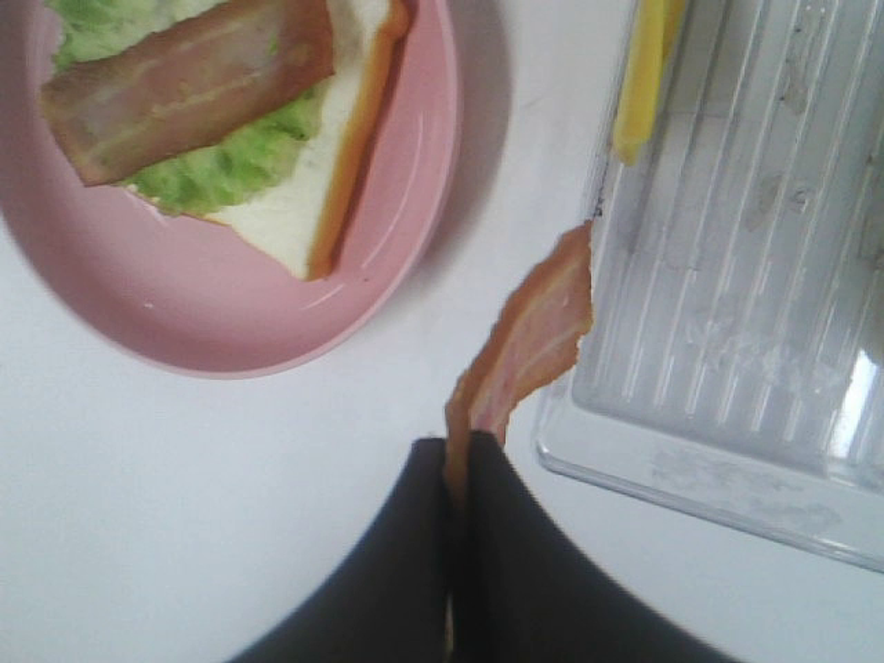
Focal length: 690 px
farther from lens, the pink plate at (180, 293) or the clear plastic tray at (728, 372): the pink plate
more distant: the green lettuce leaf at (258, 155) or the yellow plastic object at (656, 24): the green lettuce leaf
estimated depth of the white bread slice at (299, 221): 0.25 metres
